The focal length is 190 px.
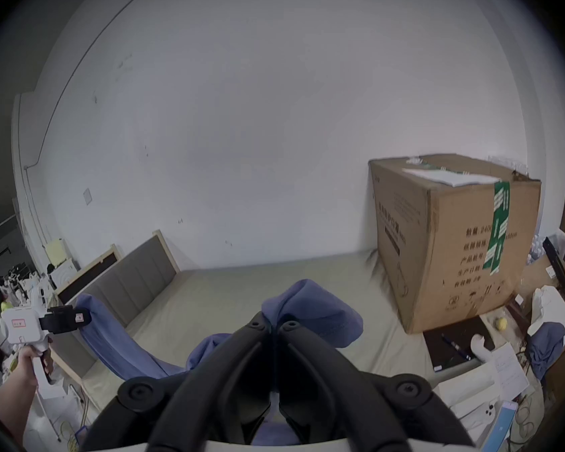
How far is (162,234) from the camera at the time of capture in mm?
1328

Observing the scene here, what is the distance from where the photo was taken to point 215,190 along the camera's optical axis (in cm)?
109.7

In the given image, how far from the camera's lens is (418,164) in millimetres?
622

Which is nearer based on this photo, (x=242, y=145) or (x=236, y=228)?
(x=242, y=145)

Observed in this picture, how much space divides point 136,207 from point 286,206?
124.4 centimetres

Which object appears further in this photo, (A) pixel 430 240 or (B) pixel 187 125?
(B) pixel 187 125

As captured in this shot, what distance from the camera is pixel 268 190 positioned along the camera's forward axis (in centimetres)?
103.8

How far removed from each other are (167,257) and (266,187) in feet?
3.277

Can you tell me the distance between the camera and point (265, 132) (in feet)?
2.996

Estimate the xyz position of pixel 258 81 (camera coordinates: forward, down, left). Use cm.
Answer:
(80.1, -74.7, 11.4)

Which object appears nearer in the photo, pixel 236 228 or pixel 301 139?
pixel 301 139

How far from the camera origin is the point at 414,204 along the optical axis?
434 mm

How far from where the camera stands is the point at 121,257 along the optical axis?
1.577m

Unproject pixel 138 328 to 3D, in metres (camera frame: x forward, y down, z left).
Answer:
(0.799, 0.602, 0.843)

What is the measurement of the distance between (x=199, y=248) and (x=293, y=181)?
838mm

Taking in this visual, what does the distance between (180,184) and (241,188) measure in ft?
1.477

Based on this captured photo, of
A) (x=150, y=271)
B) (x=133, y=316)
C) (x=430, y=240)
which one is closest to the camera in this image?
(x=430, y=240)

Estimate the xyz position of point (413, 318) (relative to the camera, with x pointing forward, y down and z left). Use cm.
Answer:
(47.2, 28.9, -42.4)

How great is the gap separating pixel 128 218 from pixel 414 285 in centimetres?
199.7

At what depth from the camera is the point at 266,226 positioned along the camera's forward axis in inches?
44.40

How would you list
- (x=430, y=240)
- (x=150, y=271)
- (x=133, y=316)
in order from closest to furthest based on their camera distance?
(x=430, y=240), (x=133, y=316), (x=150, y=271)

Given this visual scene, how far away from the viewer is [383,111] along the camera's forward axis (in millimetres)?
751

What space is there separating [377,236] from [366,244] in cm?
7.8
